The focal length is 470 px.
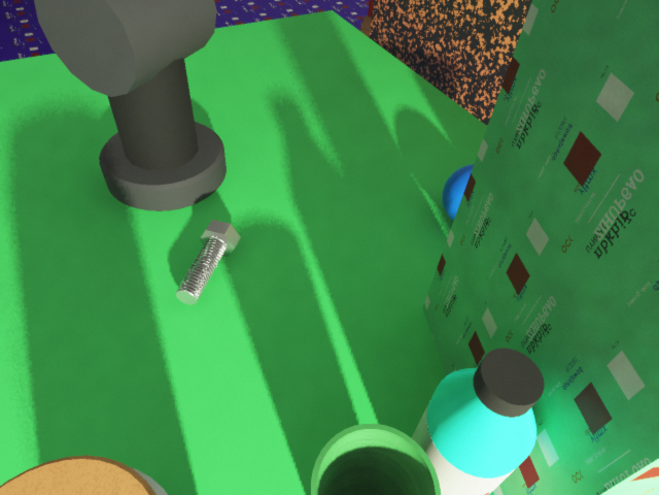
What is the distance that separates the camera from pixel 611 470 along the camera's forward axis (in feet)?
0.684

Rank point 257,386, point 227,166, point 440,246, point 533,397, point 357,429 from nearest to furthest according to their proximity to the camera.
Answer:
point 533,397 < point 357,429 < point 257,386 < point 440,246 < point 227,166

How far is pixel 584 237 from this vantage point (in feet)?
0.703

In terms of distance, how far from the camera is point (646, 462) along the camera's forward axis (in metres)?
0.189

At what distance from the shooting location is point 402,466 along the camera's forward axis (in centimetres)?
27.4

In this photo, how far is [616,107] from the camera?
0.625 ft

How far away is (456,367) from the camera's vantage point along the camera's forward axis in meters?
0.365

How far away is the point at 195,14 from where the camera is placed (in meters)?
0.410

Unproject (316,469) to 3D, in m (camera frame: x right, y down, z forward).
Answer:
(-0.007, 0.115, 0.246)

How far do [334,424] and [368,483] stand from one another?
5.6 cm

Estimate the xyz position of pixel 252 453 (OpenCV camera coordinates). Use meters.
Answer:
(-0.054, 0.145, 0.335)

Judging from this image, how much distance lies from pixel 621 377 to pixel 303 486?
216 mm

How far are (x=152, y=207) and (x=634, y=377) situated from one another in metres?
0.433

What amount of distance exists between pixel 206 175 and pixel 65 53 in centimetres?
15.9

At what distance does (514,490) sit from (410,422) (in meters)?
0.086

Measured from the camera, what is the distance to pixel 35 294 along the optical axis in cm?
41.4

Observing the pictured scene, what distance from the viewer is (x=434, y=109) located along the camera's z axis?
67.1 cm

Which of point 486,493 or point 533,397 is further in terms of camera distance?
point 486,493

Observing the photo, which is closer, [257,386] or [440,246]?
[257,386]

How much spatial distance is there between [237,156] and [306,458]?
36.0 centimetres

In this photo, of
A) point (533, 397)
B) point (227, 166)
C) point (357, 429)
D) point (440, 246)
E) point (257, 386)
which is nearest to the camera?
point (533, 397)

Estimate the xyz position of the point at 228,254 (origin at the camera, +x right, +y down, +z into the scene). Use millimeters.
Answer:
(-97, 6, 455)

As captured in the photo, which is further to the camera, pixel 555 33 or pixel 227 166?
pixel 227 166
